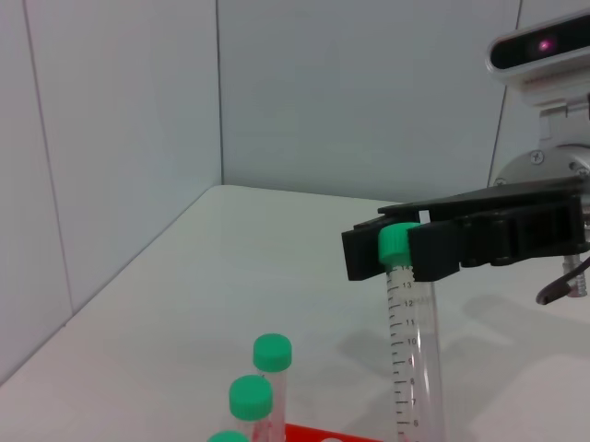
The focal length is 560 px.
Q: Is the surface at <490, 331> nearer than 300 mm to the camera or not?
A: No.
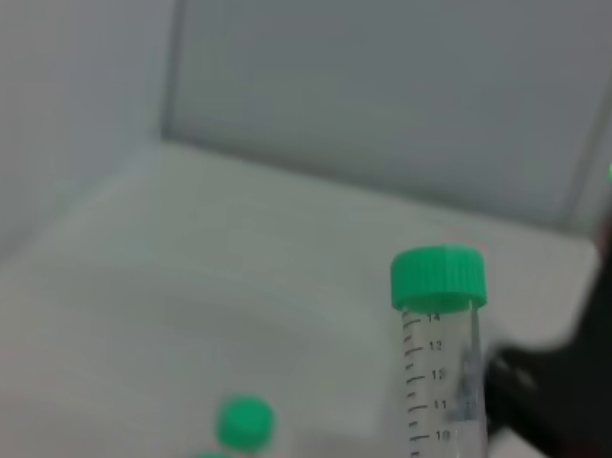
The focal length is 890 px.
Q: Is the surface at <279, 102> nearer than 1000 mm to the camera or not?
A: Yes.
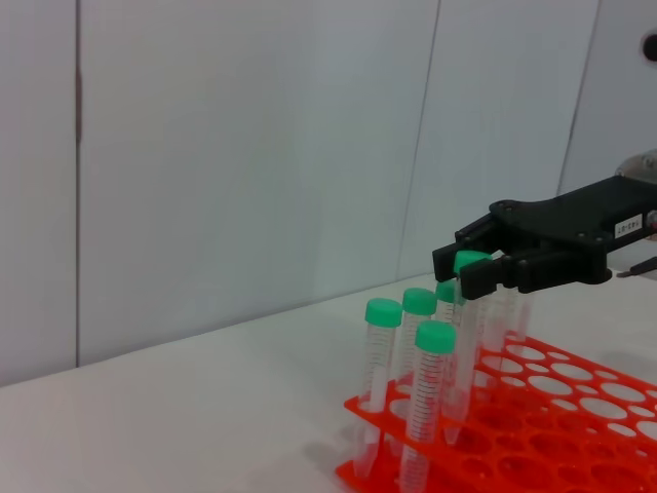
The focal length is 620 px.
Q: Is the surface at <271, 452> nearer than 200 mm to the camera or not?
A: No.
